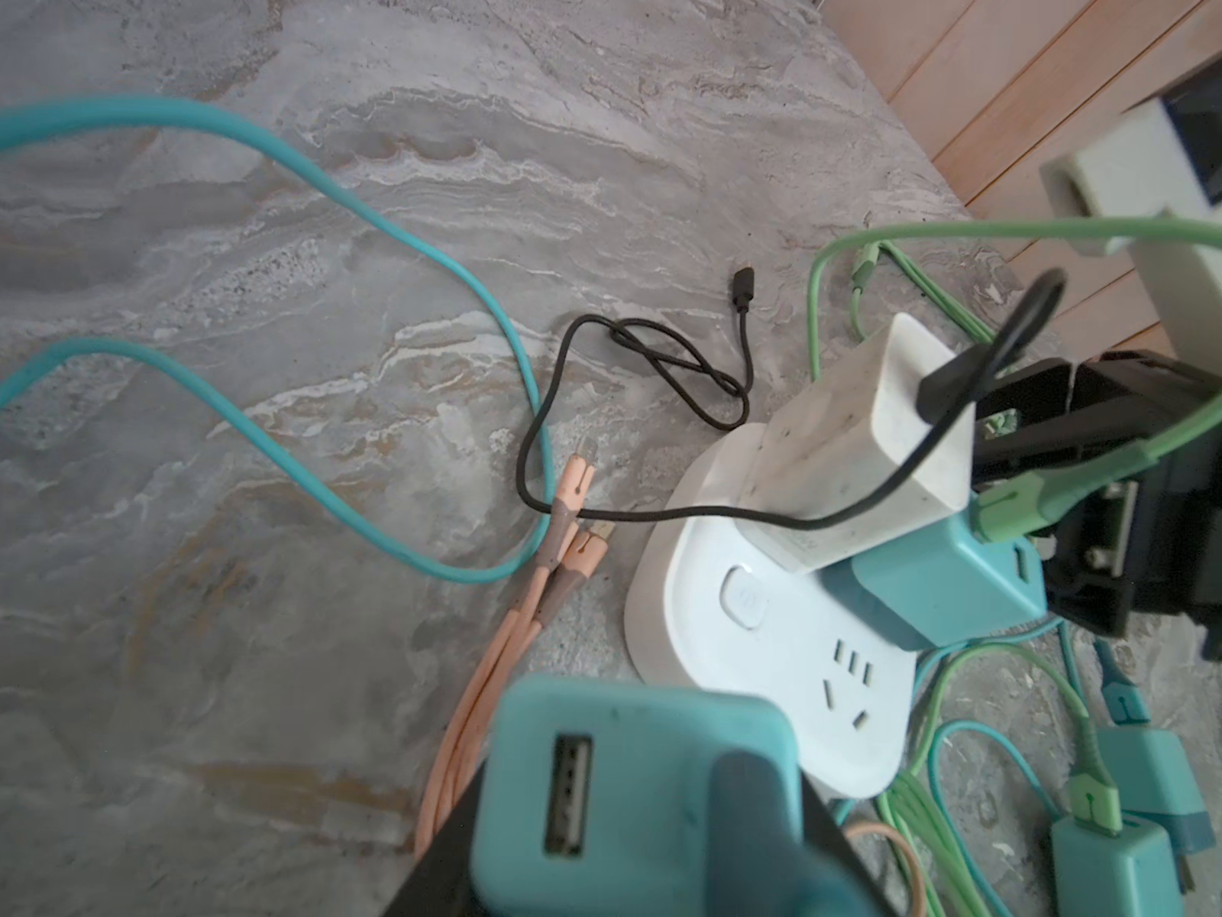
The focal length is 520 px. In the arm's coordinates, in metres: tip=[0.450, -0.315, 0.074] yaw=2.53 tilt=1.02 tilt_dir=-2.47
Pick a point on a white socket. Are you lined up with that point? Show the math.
White socket: pixel (771, 659)
Going straight down, the gripper lands at: (629, 765)
Error right in the picture ≈ 0.060 m
Error up in the picture ≈ 0.026 m
Picture right, in the arm's axes = (cos(yaw), sin(yaw)) = (cos(2.53), sin(2.53)) = (-0.819, 0.574)
Picture up, in the arm's axes = (-sin(yaw), cos(yaw)) = (-0.574, -0.819)
Move = error right × picture right + error up × picture up = 0.060 × (-0.819, 0.574) + 0.026 × (-0.574, -0.819) = (-0.064, 0.013) m
Target = tip + move = (0.450, -0.315) + (-0.064, 0.013) = (0.386, -0.302) m
Distance to move = √((-0.064)² + 0.013²) = 0.065 m
Lined up (within 0.02 m)? 0.065 ≥ 0.02, so no
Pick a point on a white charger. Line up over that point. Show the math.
White charger: pixel (858, 452)
Going straight down, the gripper lands at: (629, 765)
Error right in the picture ≈ 0.050 m
Error up in the picture ≈ 0.062 m
Picture right, in the arm's axes = (cos(yaw), sin(yaw)) = (cos(2.53), sin(2.53)) = (-0.819, 0.574)
Picture up, in the arm's axes = (-sin(yaw), cos(yaw)) = (-0.574, -0.819)
Move = error right × picture right + error up × picture up = 0.050 × (-0.819, 0.574) + 0.062 × (-0.574, -0.819) = (-0.077, -0.022) m
Target = tip + move = (0.450, -0.315) + (-0.077, -0.022) = (0.373, -0.337) m
Distance to move = √((-0.077)² + (-0.022)²) = 0.080 m
Lined up before moving (within 0.02 m)? 0.080 ≥ 0.02, so no
